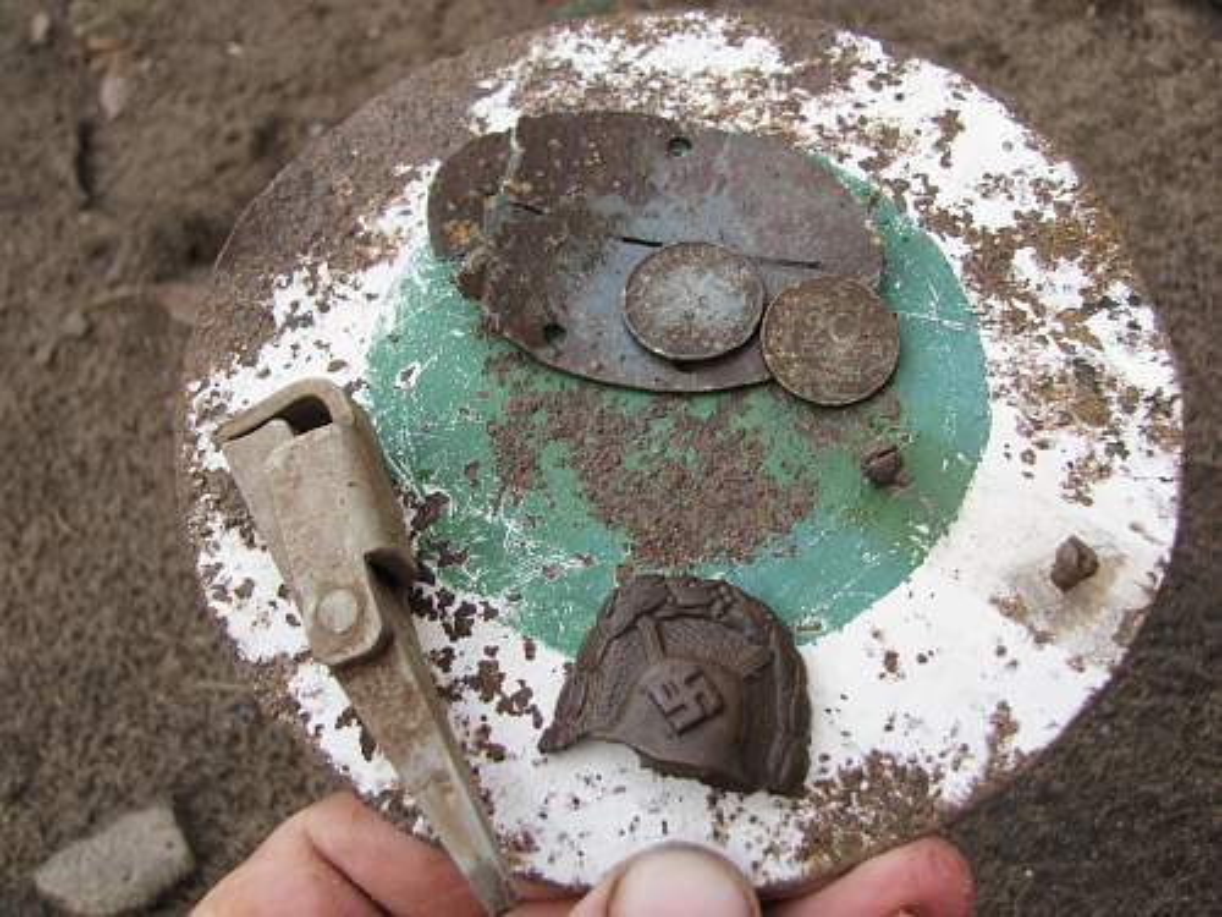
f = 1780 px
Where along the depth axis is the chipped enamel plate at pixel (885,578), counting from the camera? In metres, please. Depth: 0.272 metres.
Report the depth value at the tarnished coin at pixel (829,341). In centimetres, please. Estimated at 28.1 centimetres.
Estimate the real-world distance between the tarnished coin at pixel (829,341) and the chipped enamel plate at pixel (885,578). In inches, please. ~1.5 inches
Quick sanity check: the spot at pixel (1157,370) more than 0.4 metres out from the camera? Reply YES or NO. NO.
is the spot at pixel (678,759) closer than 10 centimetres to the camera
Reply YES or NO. NO.
